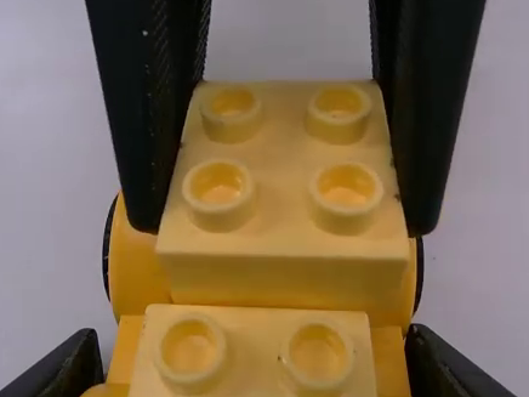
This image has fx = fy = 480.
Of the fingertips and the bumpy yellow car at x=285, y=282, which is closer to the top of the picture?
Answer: The bumpy yellow car at x=285, y=282
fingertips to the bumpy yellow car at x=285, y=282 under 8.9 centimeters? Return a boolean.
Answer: True
